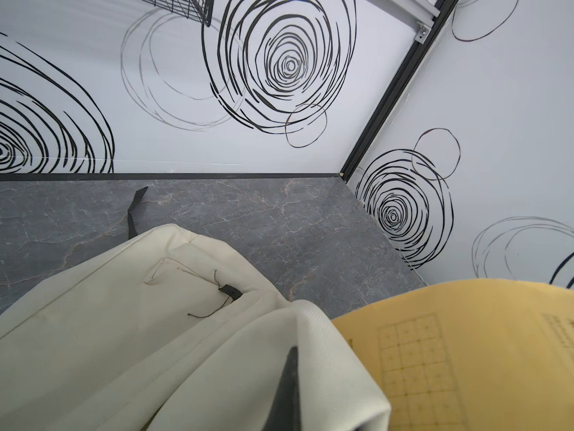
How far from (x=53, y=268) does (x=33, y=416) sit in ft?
0.56

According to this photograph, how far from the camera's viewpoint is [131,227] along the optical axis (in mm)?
413

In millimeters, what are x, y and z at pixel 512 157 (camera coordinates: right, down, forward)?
(452, -109, 447)

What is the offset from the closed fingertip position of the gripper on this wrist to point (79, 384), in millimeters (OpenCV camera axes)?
(-210, 104, 156)

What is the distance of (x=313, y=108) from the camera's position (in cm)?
59.4

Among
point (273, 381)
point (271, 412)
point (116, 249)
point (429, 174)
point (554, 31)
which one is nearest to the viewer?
point (271, 412)

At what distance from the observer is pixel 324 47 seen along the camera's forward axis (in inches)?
19.70

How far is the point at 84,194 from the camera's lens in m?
0.43

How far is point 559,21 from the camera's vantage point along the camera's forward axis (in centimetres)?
38.3

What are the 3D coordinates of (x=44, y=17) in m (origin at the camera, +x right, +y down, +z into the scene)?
(-0.310, -0.239, 0.339)

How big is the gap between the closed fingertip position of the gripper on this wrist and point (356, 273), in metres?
0.45

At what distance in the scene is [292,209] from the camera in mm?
580

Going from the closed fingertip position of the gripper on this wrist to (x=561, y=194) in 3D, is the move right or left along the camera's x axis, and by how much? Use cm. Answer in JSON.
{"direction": "right", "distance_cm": 48.4}

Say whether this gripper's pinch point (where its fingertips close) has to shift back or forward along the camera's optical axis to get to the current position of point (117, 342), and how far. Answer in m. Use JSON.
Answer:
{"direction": "forward", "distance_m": 0.187}

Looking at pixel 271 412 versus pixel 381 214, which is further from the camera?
pixel 381 214

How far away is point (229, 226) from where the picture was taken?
0.48 m

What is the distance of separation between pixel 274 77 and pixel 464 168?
1.519ft

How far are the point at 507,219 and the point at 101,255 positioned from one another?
0.70 meters

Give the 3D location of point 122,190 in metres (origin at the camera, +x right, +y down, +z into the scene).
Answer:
(-0.291, -0.041, 0.456)

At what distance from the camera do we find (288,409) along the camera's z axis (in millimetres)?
63

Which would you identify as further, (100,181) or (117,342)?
(100,181)

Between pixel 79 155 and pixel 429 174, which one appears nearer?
pixel 79 155

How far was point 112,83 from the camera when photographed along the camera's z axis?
0.41m

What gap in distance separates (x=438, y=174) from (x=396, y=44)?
1.008 ft

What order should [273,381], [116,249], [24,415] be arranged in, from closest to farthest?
1. [273,381]
2. [24,415]
3. [116,249]

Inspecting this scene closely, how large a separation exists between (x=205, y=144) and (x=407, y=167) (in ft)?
1.70

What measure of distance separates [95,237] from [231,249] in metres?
0.20
